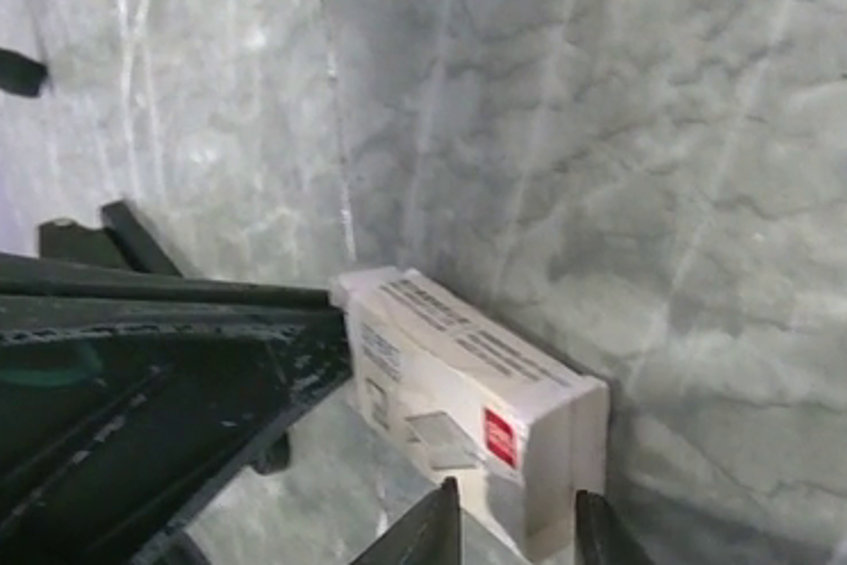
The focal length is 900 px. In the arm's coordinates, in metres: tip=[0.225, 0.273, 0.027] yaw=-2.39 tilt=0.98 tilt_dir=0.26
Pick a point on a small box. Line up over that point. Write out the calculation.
Small box: at (481, 411)
Where the gripper would land: (515, 512)
Gap right in the picture ≈ -0.005 m
Gap up in the picture ≈ 0.018 m
Picture right, in the arm's axes = (cos(yaw), sin(yaw)) = (cos(-2.39), sin(-2.39)) = (-0.731, -0.683)
Picture up, in the arm's axes = (-sin(yaw), cos(yaw)) = (0.683, -0.731)
Move = gap right × picture right + gap up × picture up = -0.005 × (-0.731, -0.683) + 0.018 × (0.683, -0.731) = (0.016, -0.010) m
Goal = tip + move = (0.225, 0.273) + (0.016, -0.010) = (0.241, 0.263) m
Length of the move = √(0.016² + (-0.010)²) = 0.019 m
Lined up before moving (within 0.02 m)? 0.019 < 0.02, so yes
